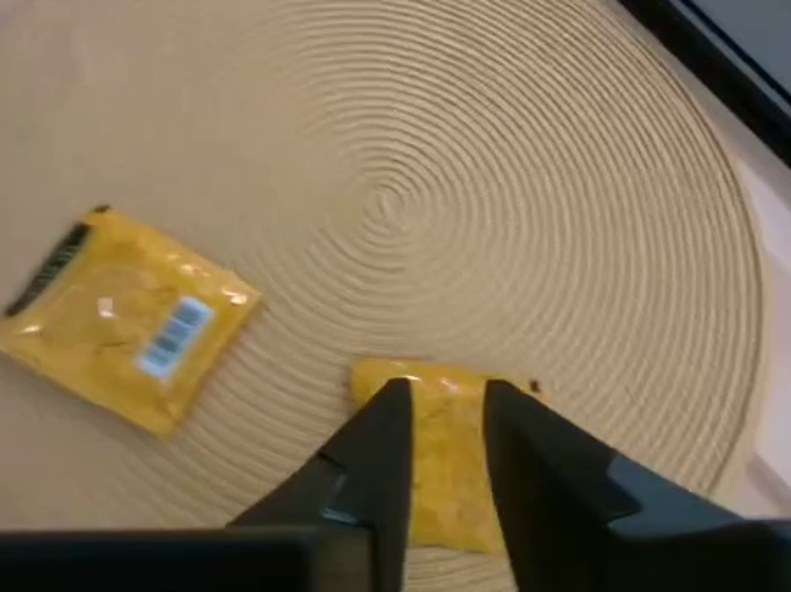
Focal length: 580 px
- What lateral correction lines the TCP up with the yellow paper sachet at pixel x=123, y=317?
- Left by 11.1 centimetres
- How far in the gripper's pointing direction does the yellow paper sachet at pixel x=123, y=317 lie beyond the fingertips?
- 9.5 centimetres
